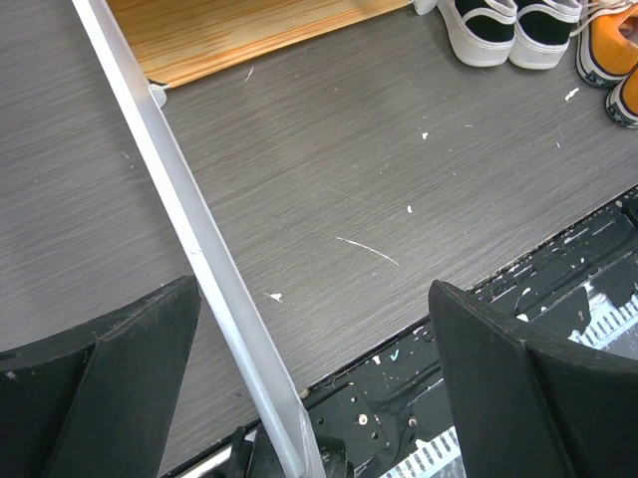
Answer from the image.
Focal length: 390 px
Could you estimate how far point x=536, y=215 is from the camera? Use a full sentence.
Relative to the camera, point x=536, y=215 sits at a depth of 0.48m.

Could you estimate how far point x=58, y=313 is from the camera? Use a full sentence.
Relative to the camera, point x=58, y=313 sits at a depth of 0.40m.

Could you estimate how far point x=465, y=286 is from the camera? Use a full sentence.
Relative to the camera, point x=465, y=286 sits at a depth of 0.45m.

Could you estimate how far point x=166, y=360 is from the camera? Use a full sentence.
Relative to the camera, point x=166, y=360 sits at a depth of 0.12m.

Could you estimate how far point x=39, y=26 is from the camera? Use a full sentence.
Relative to the camera, point x=39, y=26 sits at a depth of 0.49m.

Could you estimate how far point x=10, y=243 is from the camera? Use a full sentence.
Relative to the camera, point x=10, y=243 sits at a depth of 0.41m.

